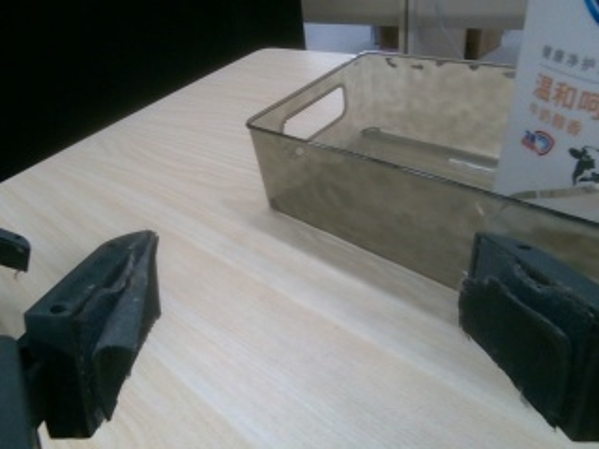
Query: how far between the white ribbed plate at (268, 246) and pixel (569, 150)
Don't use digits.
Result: no white ribbed plate in this image
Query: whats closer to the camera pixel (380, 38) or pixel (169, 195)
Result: pixel (169, 195)
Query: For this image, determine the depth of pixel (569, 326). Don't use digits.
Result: seven centimetres
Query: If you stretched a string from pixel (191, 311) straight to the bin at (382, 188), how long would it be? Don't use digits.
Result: fourteen centimetres
